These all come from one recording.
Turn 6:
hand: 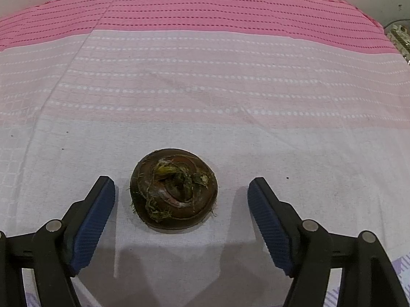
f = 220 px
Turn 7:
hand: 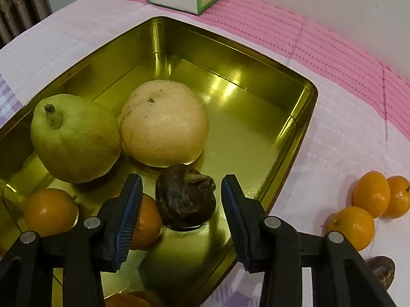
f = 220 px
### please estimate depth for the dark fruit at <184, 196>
0.122 m.

